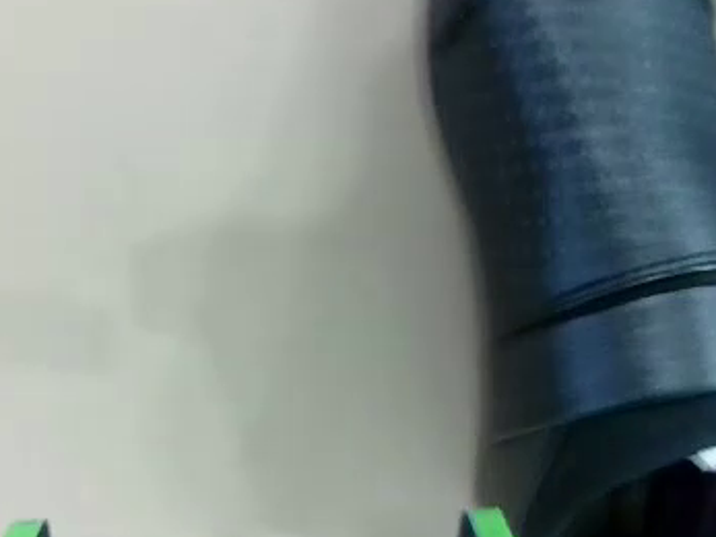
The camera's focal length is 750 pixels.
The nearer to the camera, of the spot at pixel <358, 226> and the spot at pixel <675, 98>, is the spot at pixel <675, 98>.
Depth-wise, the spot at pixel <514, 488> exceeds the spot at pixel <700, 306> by 3 cm.
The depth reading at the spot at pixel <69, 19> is 19 cm.
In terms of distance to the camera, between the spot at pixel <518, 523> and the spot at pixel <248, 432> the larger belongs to the spot at pixel <248, 432>.
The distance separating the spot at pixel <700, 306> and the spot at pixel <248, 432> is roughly 16 cm.
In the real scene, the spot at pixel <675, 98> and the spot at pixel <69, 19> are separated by 16 cm, point to point.
